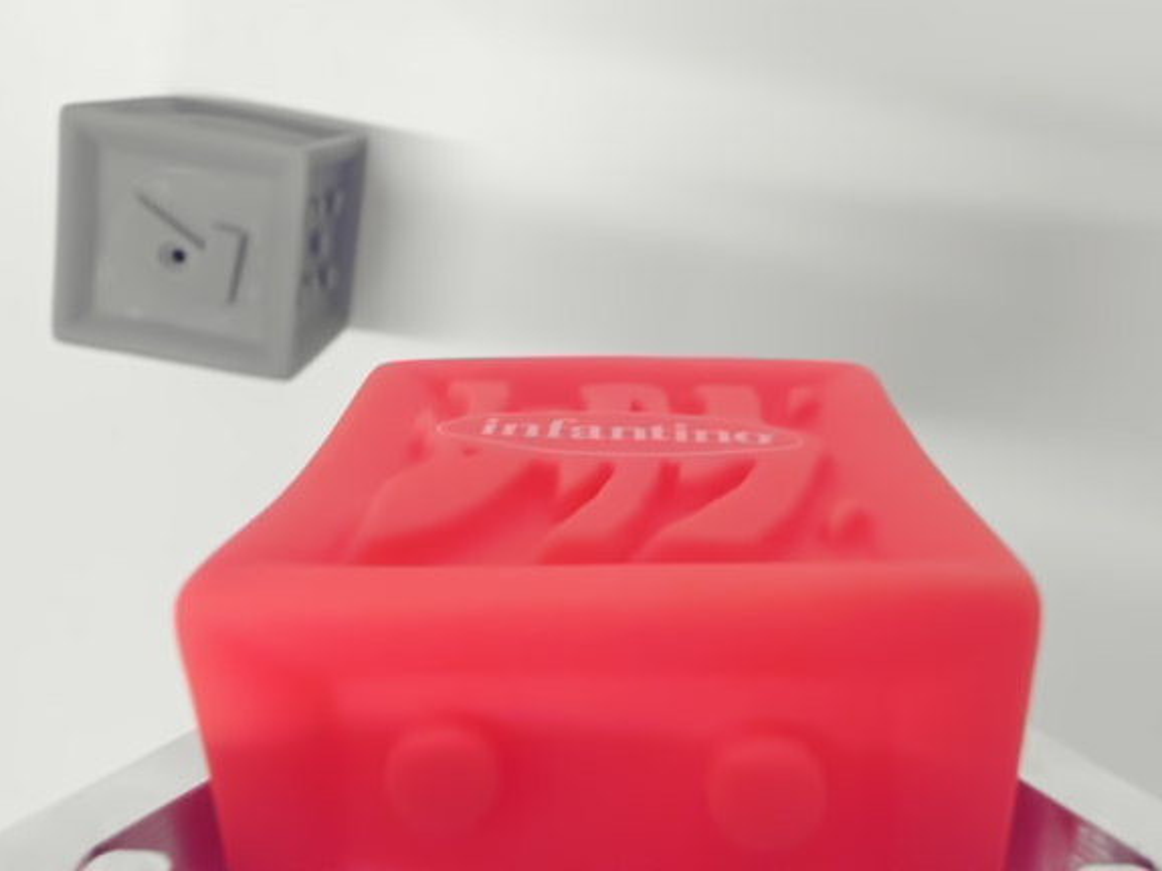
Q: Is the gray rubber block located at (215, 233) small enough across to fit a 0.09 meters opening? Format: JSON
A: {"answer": true}
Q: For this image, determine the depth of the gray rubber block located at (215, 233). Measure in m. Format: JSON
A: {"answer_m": 0.231}
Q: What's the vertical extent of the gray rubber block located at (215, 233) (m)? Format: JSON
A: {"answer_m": 0.050}
